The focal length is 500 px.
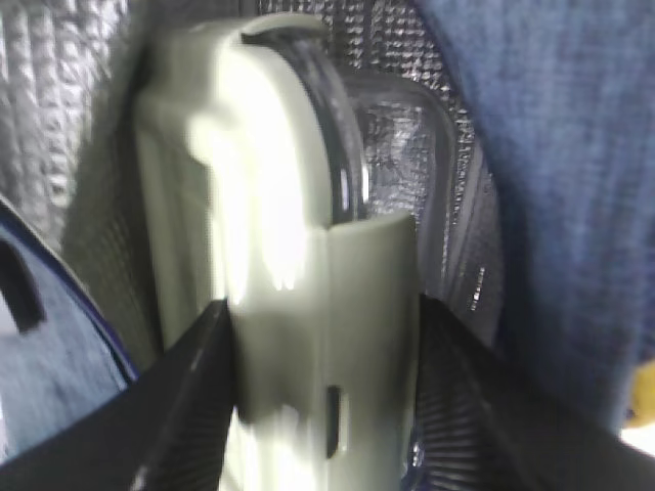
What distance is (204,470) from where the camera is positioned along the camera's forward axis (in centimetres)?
8.1

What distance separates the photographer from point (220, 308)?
0.109 meters

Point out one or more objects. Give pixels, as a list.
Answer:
- lunch box [288,257]

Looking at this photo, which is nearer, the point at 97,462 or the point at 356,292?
the point at 97,462

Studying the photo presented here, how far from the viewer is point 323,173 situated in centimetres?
8.7

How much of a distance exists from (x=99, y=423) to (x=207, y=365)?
2.0 centimetres

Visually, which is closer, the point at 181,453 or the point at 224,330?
the point at 181,453

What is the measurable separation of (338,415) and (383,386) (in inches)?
0.42

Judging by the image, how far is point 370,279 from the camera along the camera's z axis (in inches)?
3.47

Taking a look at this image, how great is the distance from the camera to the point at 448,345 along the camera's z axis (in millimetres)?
92

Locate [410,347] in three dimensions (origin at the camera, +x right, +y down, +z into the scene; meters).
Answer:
(0.017, 0.025, 0.103)

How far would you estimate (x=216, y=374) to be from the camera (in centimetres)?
9.1

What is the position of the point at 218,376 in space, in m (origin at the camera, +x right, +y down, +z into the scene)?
(-0.020, 0.027, 0.091)

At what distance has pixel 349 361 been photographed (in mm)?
91

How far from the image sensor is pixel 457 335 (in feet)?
0.321
